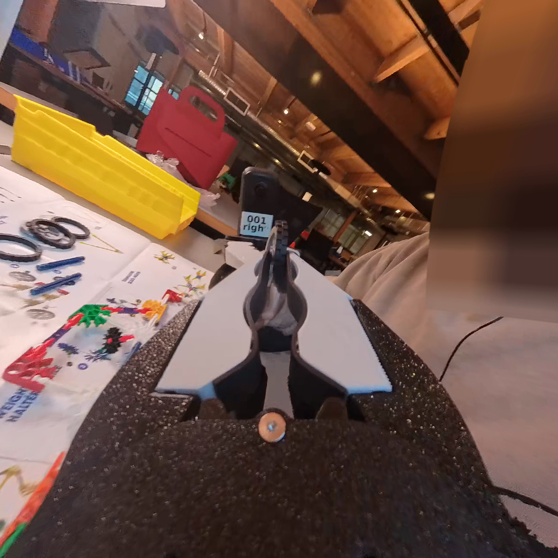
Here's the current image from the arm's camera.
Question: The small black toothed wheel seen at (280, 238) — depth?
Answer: 13.5 cm

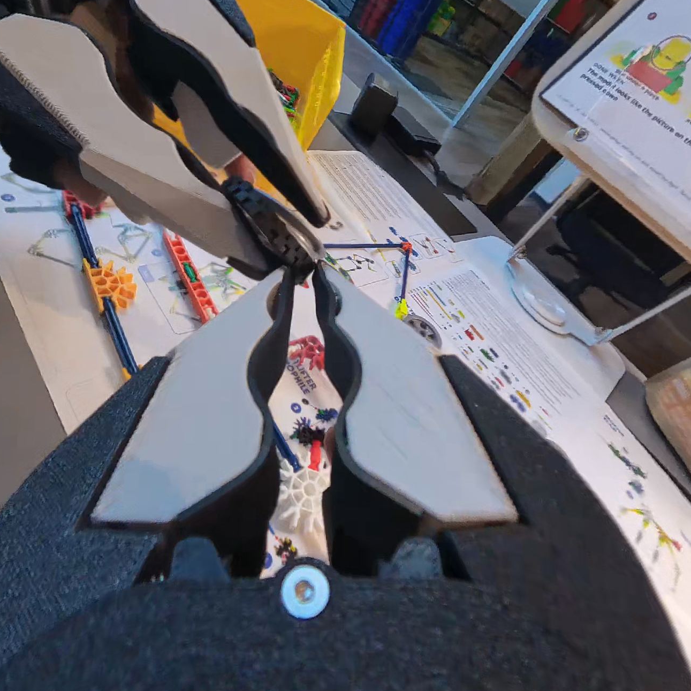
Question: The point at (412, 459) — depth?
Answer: 7.5 cm

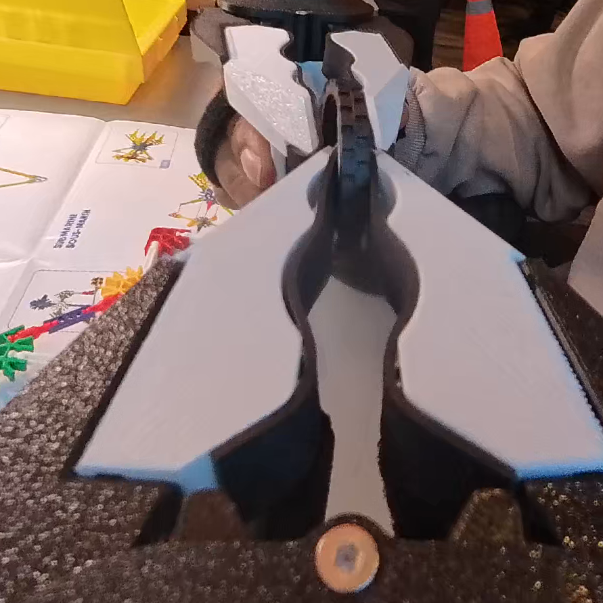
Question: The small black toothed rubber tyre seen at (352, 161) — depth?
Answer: 12.6 cm

